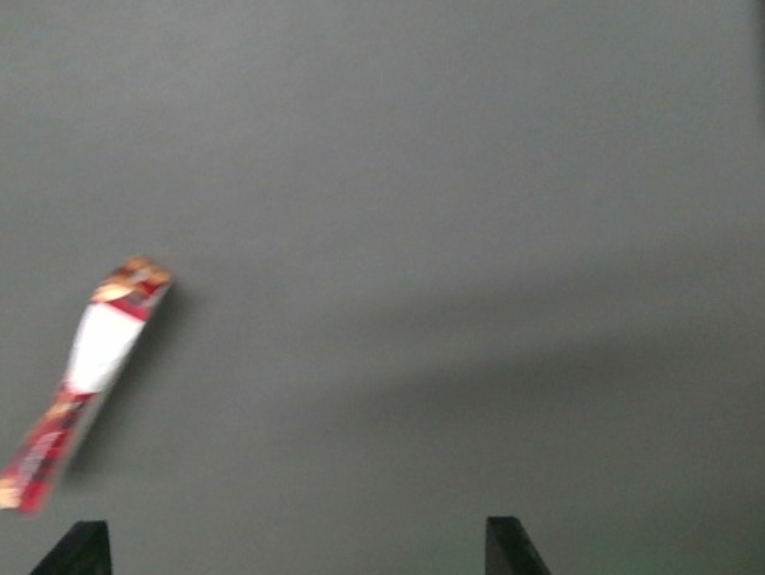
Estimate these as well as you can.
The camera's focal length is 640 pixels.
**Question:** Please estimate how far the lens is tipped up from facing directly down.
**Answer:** roughly 14°

